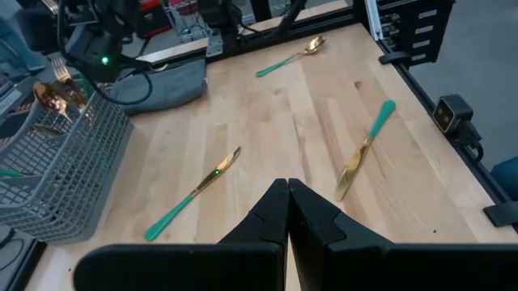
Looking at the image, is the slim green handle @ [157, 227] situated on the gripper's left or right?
Left
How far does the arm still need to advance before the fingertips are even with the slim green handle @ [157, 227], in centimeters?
27.3 cm
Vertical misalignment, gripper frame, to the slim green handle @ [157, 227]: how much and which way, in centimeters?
22.2 cm down
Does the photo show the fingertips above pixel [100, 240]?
Yes
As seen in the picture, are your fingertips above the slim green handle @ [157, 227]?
Yes
